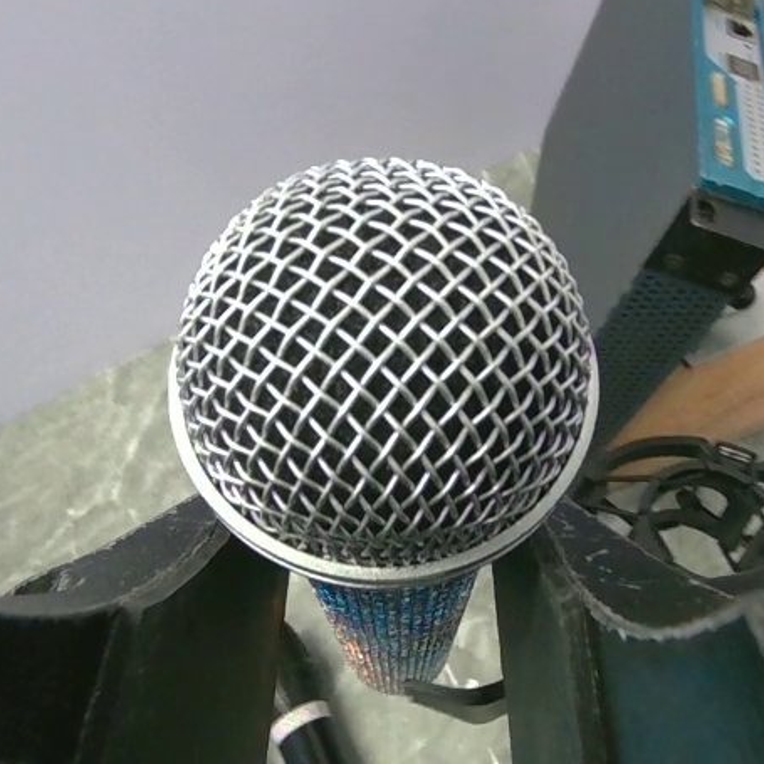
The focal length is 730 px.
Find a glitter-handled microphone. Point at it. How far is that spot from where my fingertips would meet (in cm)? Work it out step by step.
Where the fingertips would meet: pixel (399, 450), depth: about 14.9 cm
Glitter-handled microphone: pixel (385, 385), depth: about 8.0 cm
Ahead = object depth - fingertip depth = 8.0 - 14.9 = -6.9 cm
Right of the fingertips: about 0.1 cm
Down from the fingertips: about -1.5 cm
Total distance = sqrt(ahead^2 + right^2 + down^2) = sqrt((-6.9)^2 + 0.1^2 + (-1.5)^2) = 7.1 cm
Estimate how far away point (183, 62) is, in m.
0.57
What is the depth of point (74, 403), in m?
0.70
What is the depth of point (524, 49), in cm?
70.3
